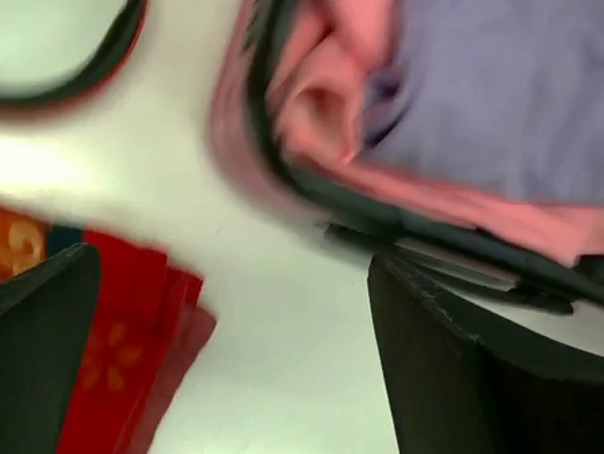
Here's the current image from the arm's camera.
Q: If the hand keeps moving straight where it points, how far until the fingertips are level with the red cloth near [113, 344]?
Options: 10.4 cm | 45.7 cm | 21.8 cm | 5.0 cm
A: 5.0 cm
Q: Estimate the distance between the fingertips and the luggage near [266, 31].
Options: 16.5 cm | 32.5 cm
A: 16.5 cm
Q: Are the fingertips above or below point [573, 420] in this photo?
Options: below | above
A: above
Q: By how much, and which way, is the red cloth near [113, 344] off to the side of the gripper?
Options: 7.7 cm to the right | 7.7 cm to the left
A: 7.7 cm to the left
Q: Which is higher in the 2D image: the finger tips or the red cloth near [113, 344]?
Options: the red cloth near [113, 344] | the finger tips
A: the finger tips
